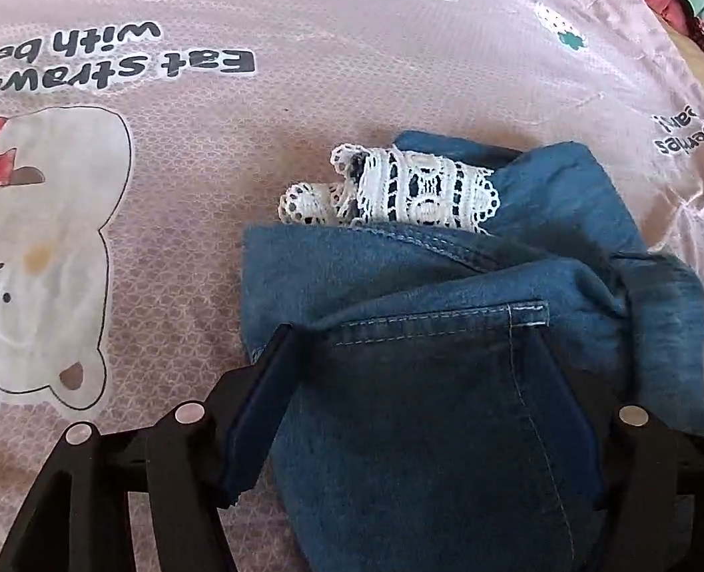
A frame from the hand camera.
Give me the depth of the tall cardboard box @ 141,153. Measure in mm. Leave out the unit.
not in view
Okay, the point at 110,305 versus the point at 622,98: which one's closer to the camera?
point at 110,305
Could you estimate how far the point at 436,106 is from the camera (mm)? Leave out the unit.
220
